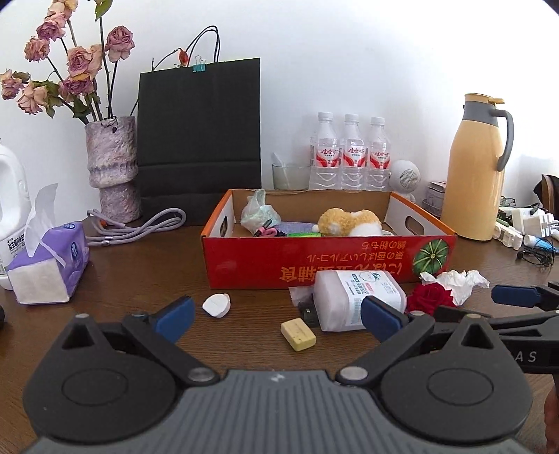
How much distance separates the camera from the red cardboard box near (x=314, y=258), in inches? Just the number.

11.5

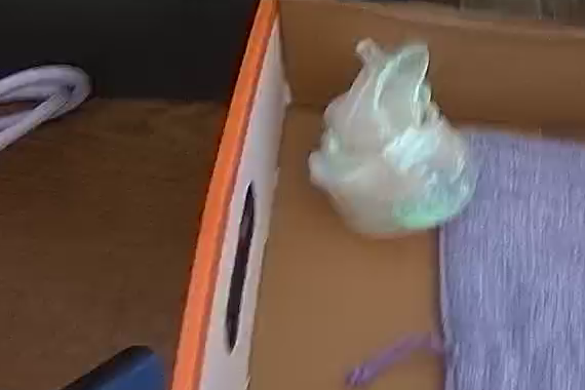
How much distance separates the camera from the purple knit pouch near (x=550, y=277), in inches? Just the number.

12.1

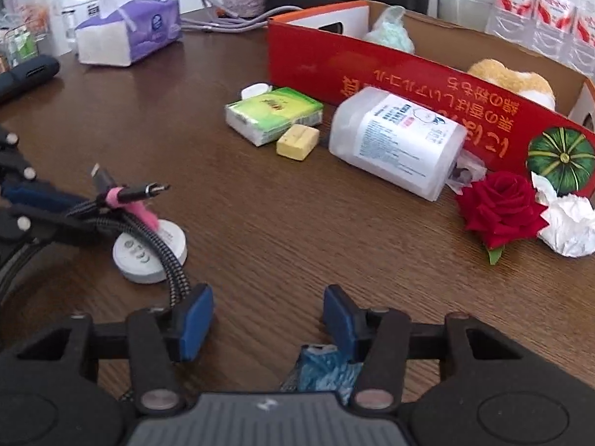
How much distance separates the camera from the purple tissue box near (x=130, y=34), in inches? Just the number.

15.9

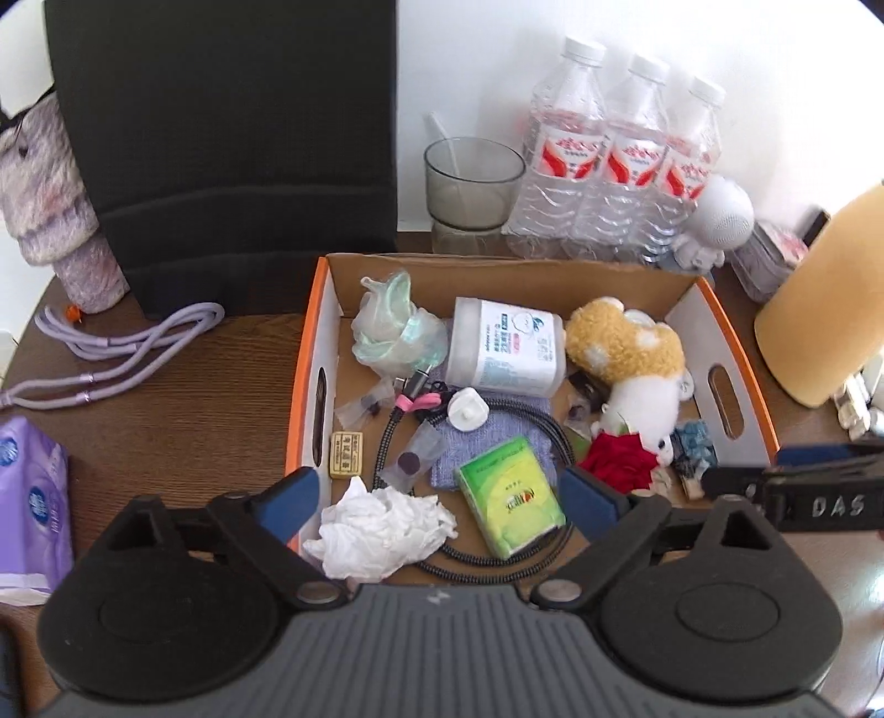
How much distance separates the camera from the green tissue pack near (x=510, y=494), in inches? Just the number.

9.6

